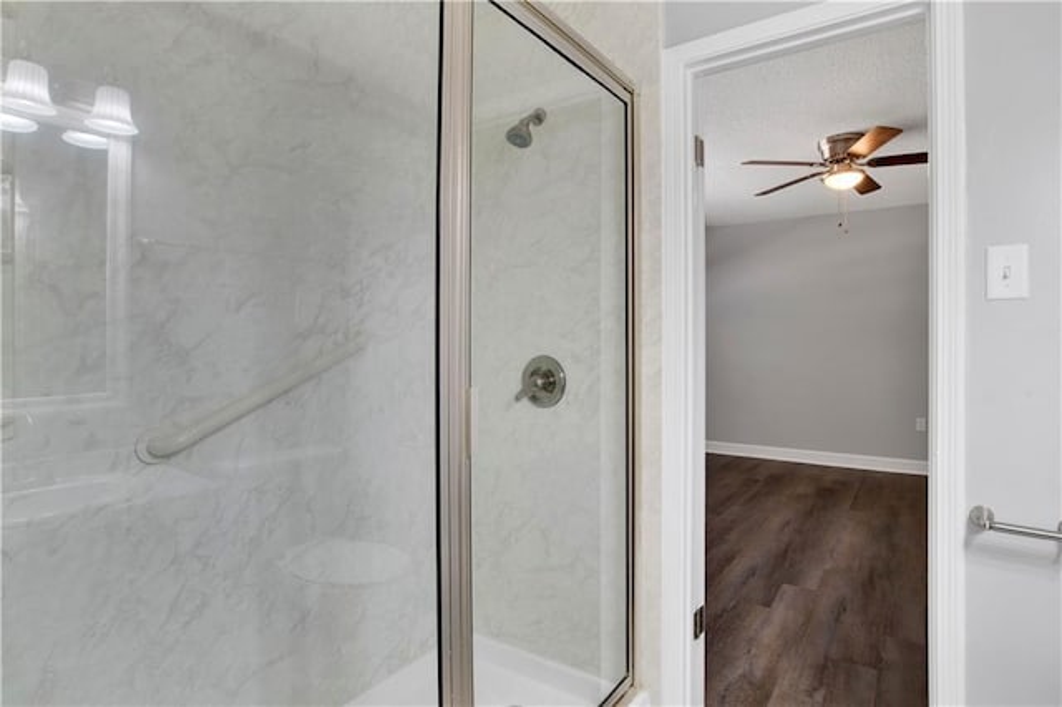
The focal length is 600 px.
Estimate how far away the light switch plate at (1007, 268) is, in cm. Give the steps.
Edges: (1007, 244), (1007, 299)
True size ≈ 11.9 cm
Size in the image = 299 - 244 = 55 px
Distance from the camera = focal length * true size / size in the image = 600 * 11.9 / 55 = 129.8 cm
